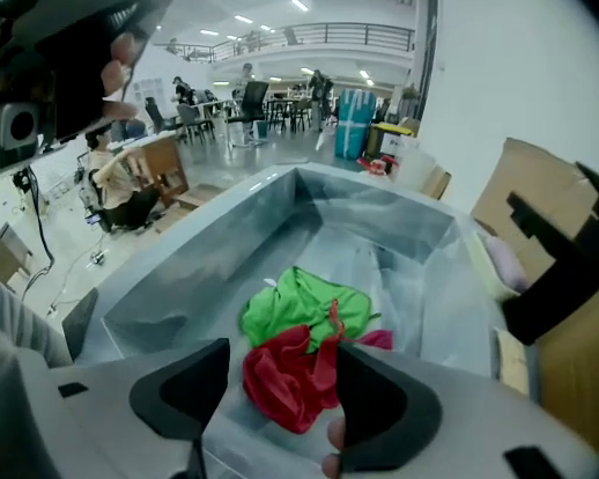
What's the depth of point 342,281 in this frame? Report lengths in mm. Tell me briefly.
From the lens, point 342,281 is about 306 mm away.
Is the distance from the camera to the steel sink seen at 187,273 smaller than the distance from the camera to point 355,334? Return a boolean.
True
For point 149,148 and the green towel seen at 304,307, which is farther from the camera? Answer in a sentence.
In terms of distance to the camera, between point 149,148 and the green towel seen at 304,307 the larger belongs to point 149,148.
